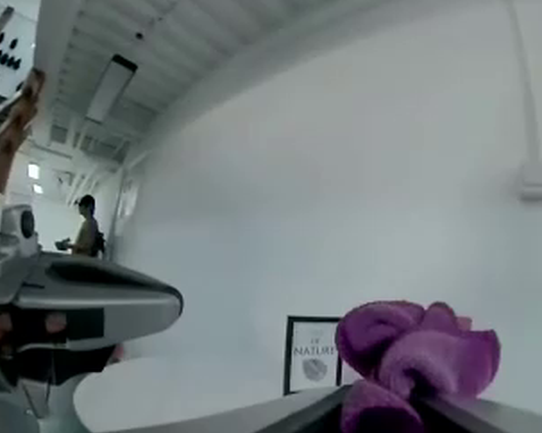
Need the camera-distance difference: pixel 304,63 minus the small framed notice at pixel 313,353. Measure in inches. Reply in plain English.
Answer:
Around 30.2 in deeper.
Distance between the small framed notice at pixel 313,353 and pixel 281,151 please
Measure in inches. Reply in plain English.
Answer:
35.2 in
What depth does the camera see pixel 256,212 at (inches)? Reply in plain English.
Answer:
The depth is 49.1 in.
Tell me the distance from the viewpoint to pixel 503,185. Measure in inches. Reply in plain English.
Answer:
About 19.6 in from the camera.
